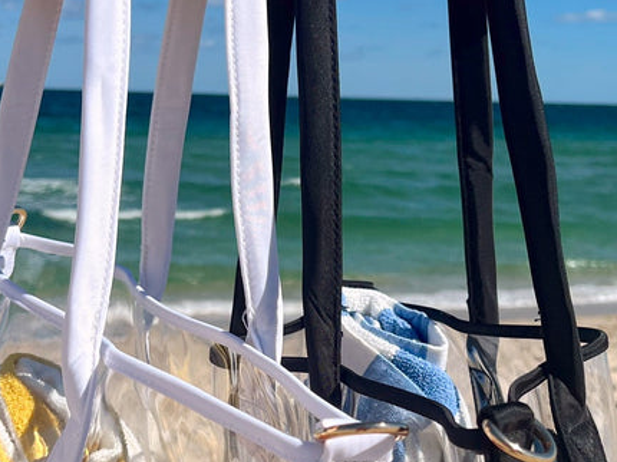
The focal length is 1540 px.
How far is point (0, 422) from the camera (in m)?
0.84
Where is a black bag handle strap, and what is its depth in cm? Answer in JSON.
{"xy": [316, 99], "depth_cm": 67.9}
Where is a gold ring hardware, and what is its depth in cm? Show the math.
Location: (360, 431)
Edges: (313, 436), (406, 428)
Apparent span = √((406 − 313)² + (436 − 428)²) = 93 px
Real span ≈ 3.8 cm
Distance = focal length × real span ÷ apparent span = 1540 × 3.8 ÷ 93 = 62.9 cm
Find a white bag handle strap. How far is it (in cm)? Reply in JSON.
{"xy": [98, 119], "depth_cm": 69.1}
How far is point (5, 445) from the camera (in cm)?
82.8
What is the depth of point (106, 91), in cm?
69.2
